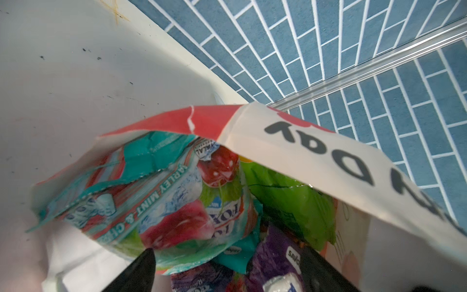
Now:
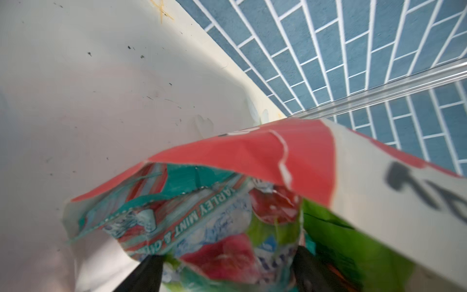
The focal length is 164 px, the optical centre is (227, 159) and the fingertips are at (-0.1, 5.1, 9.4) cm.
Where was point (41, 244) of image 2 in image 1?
[8, 234]
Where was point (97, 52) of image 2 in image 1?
[50, 56]
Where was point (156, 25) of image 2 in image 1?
[111, 27]
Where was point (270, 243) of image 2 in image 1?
[216, 201]
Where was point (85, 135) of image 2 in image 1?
[44, 135]
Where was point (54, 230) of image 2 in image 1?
[21, 221]
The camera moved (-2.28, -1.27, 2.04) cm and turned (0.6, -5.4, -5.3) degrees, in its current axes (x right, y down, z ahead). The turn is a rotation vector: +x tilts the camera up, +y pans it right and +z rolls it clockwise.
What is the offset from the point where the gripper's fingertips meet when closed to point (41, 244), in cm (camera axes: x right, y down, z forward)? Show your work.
Same point in image 1: (8, 234)
Lens distortion: small
Corrected for the turn = (8, 234) rotated by (-0.6, 5.4, 5.3) degrees = (40, 210)
Disparity in y = 210 − 244 = -34 px
Pixels from centre = 210 − 159 = 51 px
Depth = (focal length × move down − pixels from centre × move ahead) ÷ disparity = (164 × (-1.27) − 51 × 2.04) ÷ (-34) = (-208.28 − 104.04) ÷ (-34) = -312.32 ÷ (-34) = 9.2 cm
Right of the camera ≈ -10.5 cm
Down from the camera ≈ 4.4 cm
From the fingertips = (right, down, depth) − fingertips = (-10.5, 4.4, 9.2) − (-0.1, 5.1, 9.4) = (-10.4, -0.7, -0.2) cm
Would closing now pinch that exact spot? no
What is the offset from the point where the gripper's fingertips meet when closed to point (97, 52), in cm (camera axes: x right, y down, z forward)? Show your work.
Same point in image 1: (50, 56)
Lens distortion: small
Corrected for the turn = (50, 56) rotated by (-0.6, 5.4, 5.3) degrees = (90, 53)
Disparity in x = 90 − 97 = -7 px, too small to triangulate
Estimated depth ≈ 13.2 cm
Right of the camera ≈ -10.4 cm
Down from the camera ≈ -8.1 cm
From the fingertips = (right, down, depth) − fingertips = (-10.4, -8.1, 13.2) − (-0.1, 5.1, 9.4) = (-10.3, -13.2, 3.8) cm
Would closing now pinch that exact spot? no
